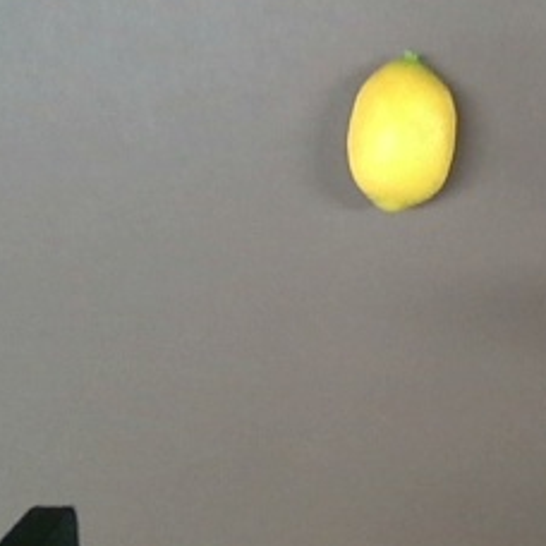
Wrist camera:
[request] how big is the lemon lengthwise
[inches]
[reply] about 3.4 in
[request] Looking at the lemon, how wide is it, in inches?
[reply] about 2.4 in
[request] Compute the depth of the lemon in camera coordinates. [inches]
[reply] about 20.6 in
